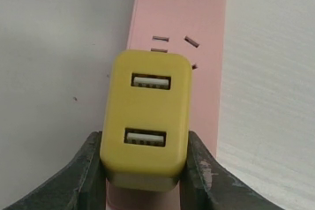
(1) Estimate the distance from the camera to the plug at (146, 117). Report lengths in cm. Reply in plain English.
Solution: 11.4cm, roughly.
(2) What's the actual width across the plug at (146, 117)? Report lengths in cm. Reply in plain English.
Solution: Around 2.5cm across.
(3) Before I go further, how long is the plug at (146, 117)? Report lengths in cm. Reply in plain English.
Solution: It's 4.4cm long.
